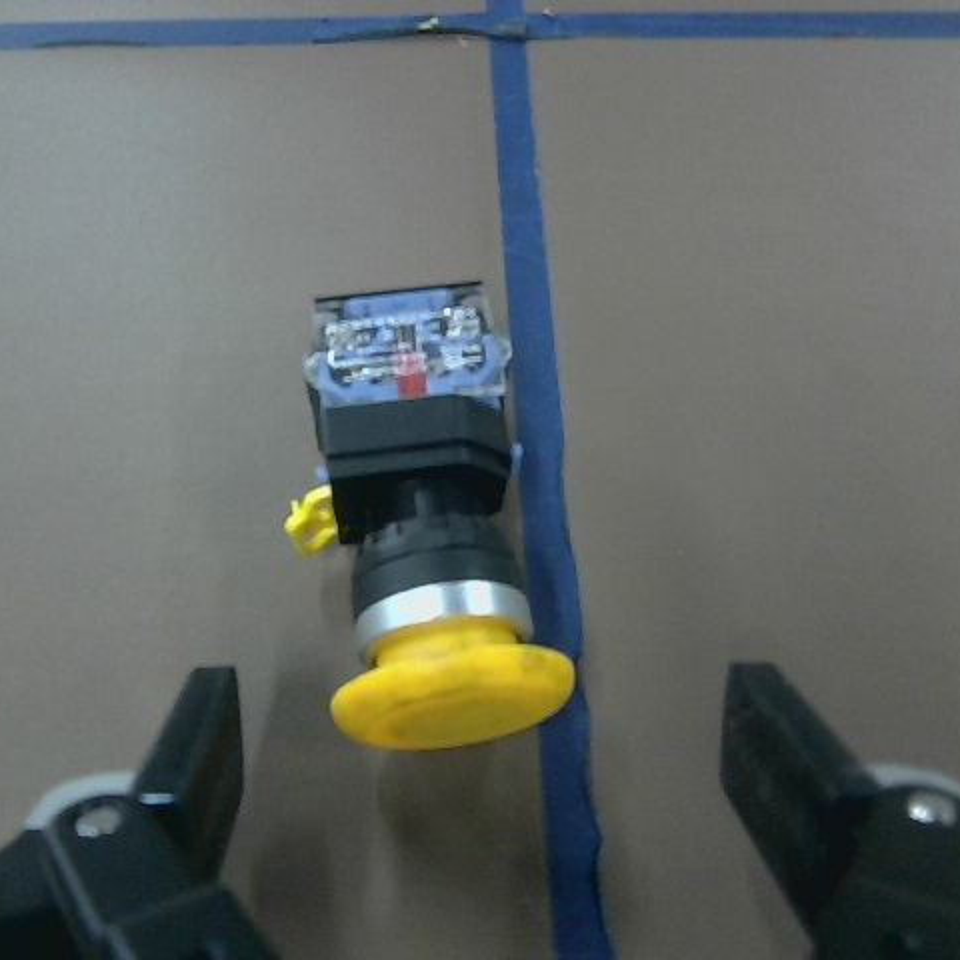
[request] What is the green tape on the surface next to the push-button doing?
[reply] The tape is blue, not green.
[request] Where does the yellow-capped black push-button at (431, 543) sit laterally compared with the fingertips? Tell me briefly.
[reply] Taken left-right from the claw, the yellow-capped black push-button at (431, 543) is located 0.3 inches left.
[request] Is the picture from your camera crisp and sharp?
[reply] No, it looks rather soft and slightly blurry.
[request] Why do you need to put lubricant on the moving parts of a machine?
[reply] Lubricant reduces friction and wear between parts that rub against each other.
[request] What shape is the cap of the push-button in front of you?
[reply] It is a wide, round mushroom shape.
